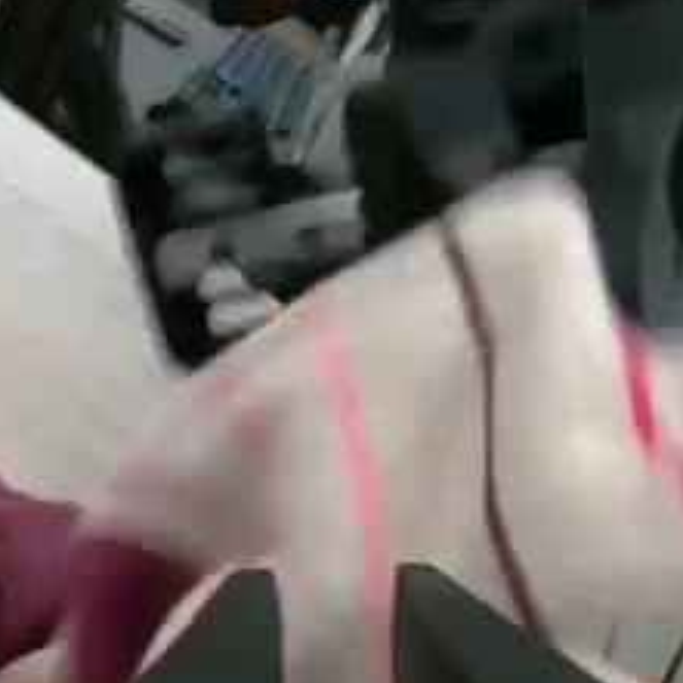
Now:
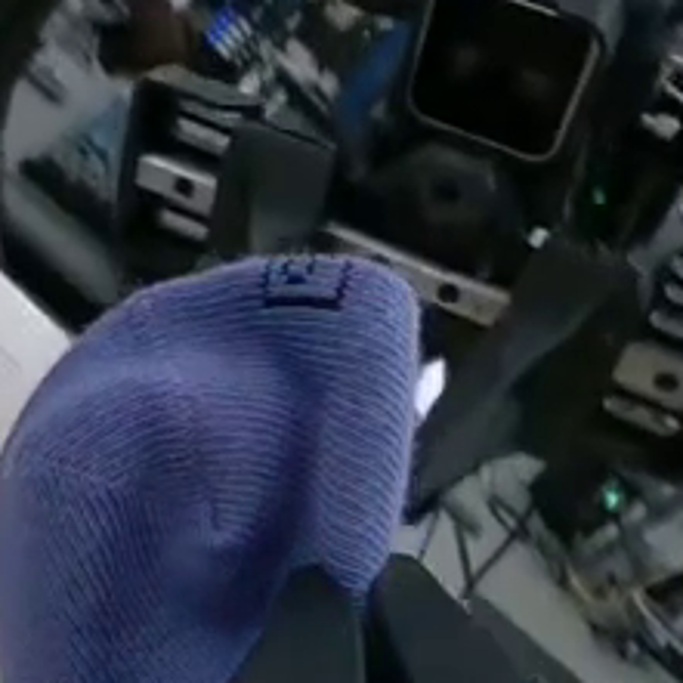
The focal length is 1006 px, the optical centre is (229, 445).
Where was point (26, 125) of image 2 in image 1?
[147, 72]
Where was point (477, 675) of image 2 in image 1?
on the gripper
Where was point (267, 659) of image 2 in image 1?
on the gripper
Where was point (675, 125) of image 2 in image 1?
out of view
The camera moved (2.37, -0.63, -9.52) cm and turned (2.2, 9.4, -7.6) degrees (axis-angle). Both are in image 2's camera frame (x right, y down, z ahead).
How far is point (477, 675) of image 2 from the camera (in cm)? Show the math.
Match in image 1: it moves with the camera, so can't triangulate
Estimated depth ≈ 7.8 cm
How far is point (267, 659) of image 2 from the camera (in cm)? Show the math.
Match in image 1: it moves with the camera, so can't triangulate
Estimated depth ≈ 8.1 cm
